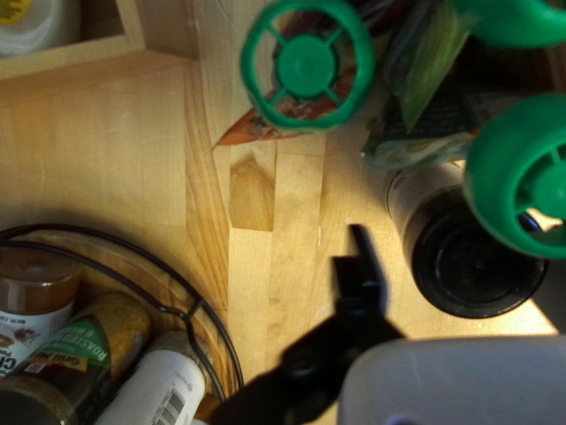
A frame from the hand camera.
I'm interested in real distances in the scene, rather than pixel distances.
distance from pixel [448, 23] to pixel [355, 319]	7.2cm.
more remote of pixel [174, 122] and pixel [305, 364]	Pixel [174, 122].
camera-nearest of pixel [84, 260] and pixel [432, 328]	Pixel [84, 260].
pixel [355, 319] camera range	10.7cm.
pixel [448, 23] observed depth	8.6cm.
